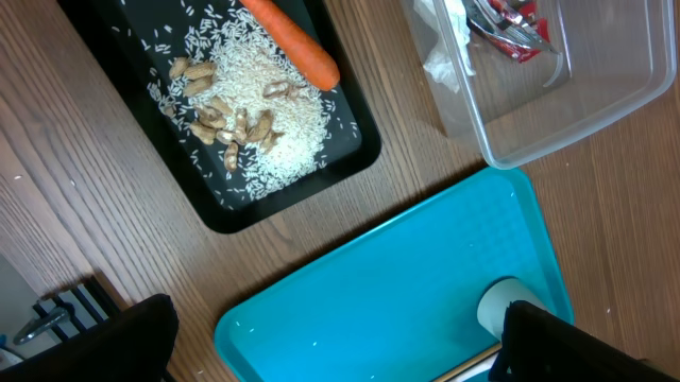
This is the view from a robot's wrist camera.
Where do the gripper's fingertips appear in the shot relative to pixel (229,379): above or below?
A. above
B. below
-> A.
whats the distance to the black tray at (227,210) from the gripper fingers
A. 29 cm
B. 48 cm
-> A.
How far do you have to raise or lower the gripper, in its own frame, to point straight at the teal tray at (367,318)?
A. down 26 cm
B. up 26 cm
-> A.
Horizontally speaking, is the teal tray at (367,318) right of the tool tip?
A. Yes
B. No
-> A.
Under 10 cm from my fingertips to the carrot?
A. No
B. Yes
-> A.
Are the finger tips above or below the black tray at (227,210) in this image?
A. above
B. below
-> B.
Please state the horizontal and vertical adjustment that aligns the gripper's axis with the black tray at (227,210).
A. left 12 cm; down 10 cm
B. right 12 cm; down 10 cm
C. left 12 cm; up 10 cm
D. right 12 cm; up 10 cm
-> A.
